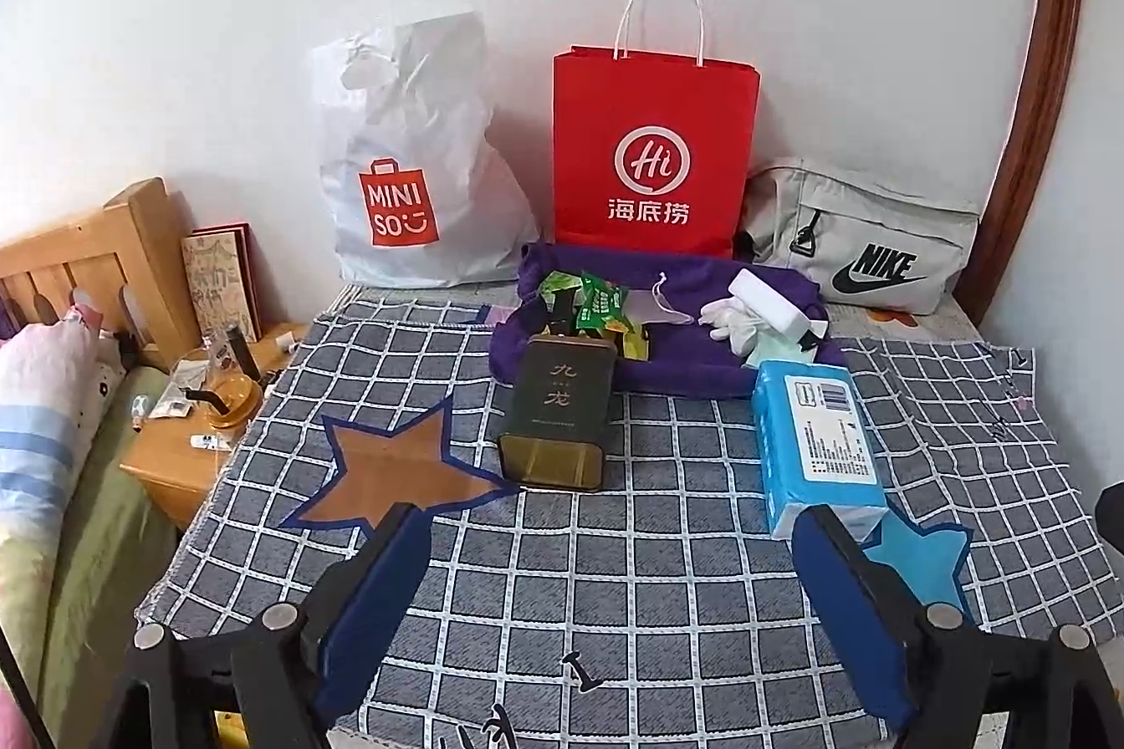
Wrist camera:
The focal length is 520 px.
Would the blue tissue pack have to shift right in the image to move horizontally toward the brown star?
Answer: no
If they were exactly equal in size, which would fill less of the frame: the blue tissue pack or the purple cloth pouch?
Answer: the purple cloth pouch
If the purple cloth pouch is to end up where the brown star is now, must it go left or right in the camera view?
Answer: left
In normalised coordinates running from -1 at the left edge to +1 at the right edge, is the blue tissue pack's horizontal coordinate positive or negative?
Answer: positive
